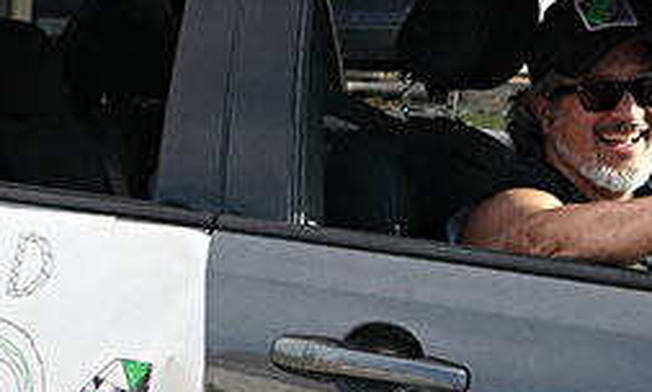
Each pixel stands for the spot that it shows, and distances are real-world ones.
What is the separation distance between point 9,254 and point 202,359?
1.17 ft

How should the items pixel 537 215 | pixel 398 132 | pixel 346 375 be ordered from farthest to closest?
pixel 398 132 → pixel 537 215 → pixel 346 375

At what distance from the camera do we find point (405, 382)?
218 centimetres

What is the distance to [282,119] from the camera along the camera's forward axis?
7.90 feet

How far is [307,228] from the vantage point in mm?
2358

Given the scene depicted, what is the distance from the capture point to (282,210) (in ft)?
7.79

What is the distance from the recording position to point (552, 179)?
121 inches

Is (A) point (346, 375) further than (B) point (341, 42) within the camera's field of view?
No

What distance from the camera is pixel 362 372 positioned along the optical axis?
220 centimetres

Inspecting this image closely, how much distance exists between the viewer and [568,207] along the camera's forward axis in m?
2.72

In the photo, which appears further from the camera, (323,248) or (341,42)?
(341,42)

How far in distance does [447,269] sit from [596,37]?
37.4 inches

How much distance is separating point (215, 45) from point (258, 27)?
69mm

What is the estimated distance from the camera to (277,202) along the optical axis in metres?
2.38

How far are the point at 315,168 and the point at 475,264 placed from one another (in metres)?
0.39

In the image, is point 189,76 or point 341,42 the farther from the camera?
point 341,42

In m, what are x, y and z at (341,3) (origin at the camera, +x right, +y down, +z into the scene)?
(0.04, -0.45, 4.05)

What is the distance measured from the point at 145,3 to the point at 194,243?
2016 millimetres

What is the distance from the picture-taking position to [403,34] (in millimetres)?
3217

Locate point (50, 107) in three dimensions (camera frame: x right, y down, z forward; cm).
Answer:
(-65, -21, 401)

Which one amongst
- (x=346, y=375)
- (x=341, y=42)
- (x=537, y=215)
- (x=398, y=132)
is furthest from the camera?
(x=341, y=42)

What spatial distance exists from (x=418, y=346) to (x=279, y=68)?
0.46 m

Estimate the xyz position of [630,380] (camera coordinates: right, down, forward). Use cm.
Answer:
(37, 22, 212)
